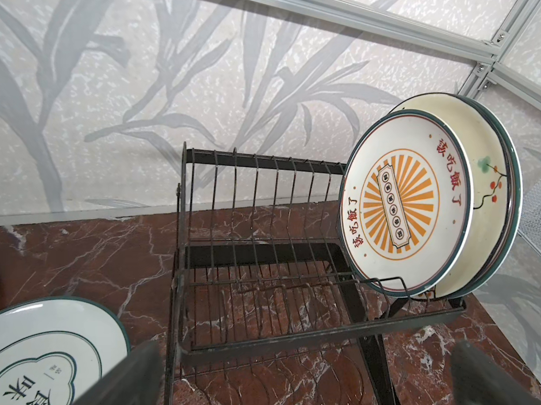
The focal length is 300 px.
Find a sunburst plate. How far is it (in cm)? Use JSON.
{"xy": [401, 209], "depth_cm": 31.7}
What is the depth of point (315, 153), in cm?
67.7
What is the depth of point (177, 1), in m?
0.394
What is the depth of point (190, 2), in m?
0.399
